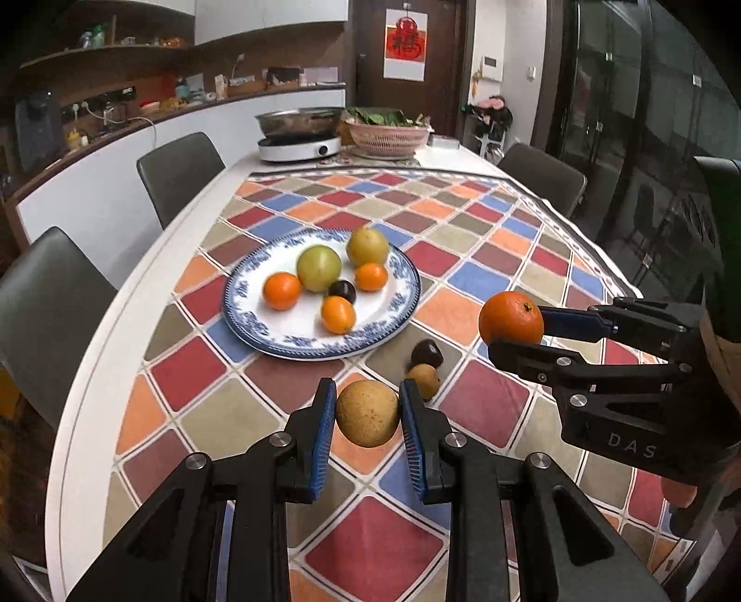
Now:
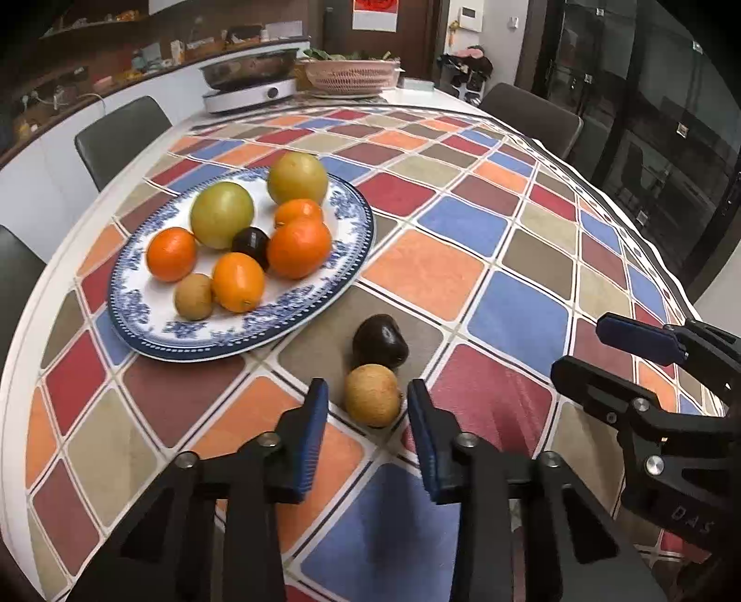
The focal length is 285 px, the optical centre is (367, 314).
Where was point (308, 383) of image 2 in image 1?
[385, 378]
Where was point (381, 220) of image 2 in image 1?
[424, 280]
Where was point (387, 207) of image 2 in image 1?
[427, 269]
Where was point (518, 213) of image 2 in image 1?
[519, 273]
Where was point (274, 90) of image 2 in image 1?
[324, 148]
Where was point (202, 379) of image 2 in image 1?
[316, 372]
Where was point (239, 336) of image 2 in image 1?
[344, 347]
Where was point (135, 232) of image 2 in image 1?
[237, 268]
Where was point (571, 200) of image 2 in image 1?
[566, 258]
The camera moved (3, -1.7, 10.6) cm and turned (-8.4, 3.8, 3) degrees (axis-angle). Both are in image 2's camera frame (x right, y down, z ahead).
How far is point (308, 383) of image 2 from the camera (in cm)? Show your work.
Match in image 1: (385, 378)
Lens distortion: small
Without the rotation = (385, 378) rotated by (8.4, -3.8, -3) degrees = (368, 335)
Disparity in x = 368 − 308 = 60 px
Pixels from centre = 368 − 367 = 1 px
Depth = (focal length × move right − pixels from centre × move ahead) / disparity = (285 × 3 − 1 × 10.6) / 60 = (855 − 10.6) / 60 = 844.4 / 60 = 14.1 cm
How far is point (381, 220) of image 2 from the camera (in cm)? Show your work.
Match in image 1: (424, 280)
Lens distortion: small
Without the rotation = (424, 280) rotated by (8.4, -3.8, -3) degrees = (403, 235)
Disparity in x = 403 − 381 = 22 px
Pixels from centre = 403 − 367 = 36 px
Depth = (focal length × move right − pixels from centre × move ahead) / disparity = (285 × 3 − 36 × 10.6) / 22 = (855 − 381.6) / 22 = 473.4 / 22 = 21.5 cm
